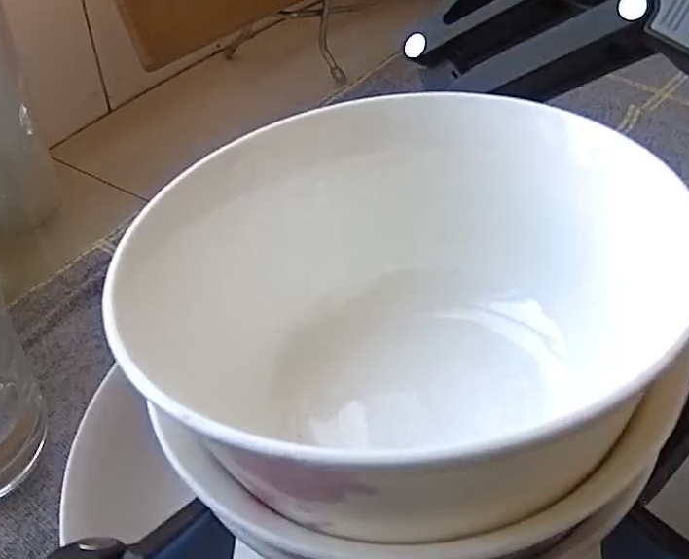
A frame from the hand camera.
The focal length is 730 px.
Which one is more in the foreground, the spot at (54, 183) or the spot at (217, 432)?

The spot at (217, 432).

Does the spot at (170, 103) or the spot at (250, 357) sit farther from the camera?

The spot at (170, 103).

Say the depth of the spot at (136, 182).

37.9 centimeters.

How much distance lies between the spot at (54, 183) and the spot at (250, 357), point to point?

27.0 centimeters.

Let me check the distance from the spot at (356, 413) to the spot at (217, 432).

5.7 centimeters.

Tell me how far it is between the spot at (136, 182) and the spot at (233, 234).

24.7 centimeters.

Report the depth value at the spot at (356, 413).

14.4 centimeters.

